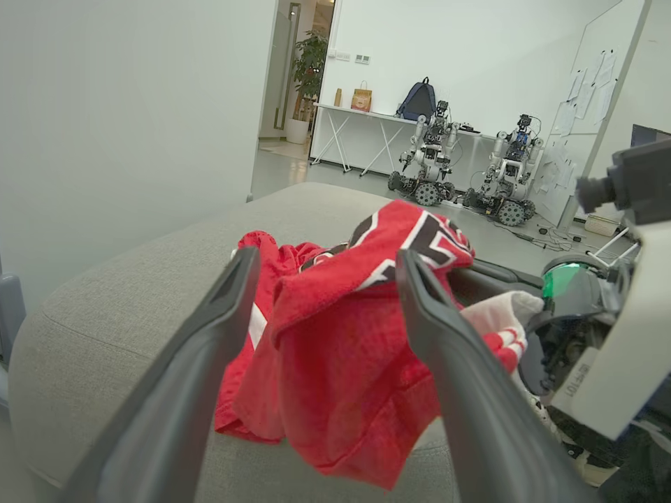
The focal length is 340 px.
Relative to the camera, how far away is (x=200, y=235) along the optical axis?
0.605m

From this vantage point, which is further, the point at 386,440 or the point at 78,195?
the point at 78,195

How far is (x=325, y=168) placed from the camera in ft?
14.540

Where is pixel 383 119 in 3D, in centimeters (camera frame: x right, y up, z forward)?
(56.8, 156.8, 412.8)

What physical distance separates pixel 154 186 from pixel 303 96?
4.316 meters

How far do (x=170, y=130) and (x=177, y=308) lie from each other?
0.695 m

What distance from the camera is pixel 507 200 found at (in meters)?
3.246

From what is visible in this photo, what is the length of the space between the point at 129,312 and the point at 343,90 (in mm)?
4504

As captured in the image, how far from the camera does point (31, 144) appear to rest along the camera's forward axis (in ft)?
1.874

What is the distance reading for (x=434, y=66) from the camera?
3932 millimetres

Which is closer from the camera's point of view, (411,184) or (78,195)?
(78,195)

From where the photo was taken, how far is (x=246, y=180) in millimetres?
1413

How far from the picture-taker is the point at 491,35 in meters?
3.679

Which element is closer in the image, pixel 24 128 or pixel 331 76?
pixel 24 128

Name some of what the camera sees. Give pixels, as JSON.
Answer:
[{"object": "jersey", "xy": [344, 348]}]

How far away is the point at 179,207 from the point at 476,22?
158.78 inches

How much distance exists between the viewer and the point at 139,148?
0.822m

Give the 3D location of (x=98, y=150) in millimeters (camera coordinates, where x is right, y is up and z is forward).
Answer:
(-515, 221, 711)
